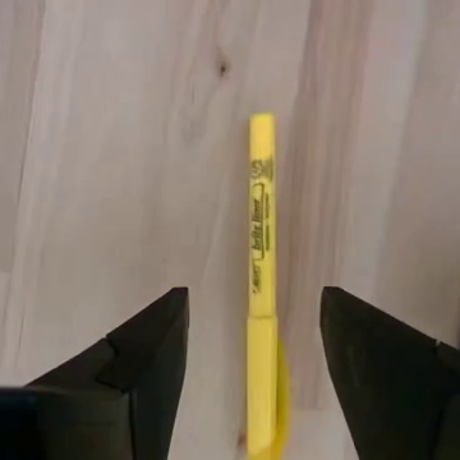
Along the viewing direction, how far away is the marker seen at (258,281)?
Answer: around 15 centimetres
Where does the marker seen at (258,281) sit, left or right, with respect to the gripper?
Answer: right
